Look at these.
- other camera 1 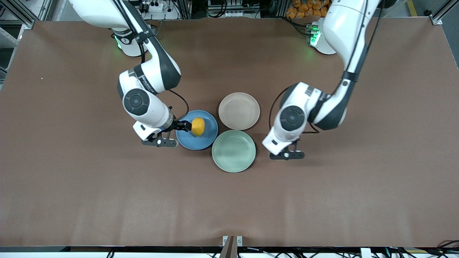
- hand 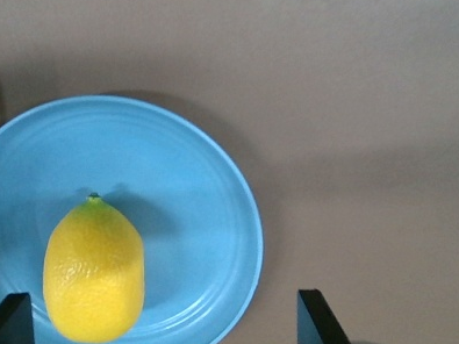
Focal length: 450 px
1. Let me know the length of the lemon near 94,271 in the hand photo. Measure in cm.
8.8
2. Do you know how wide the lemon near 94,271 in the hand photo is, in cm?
5.9
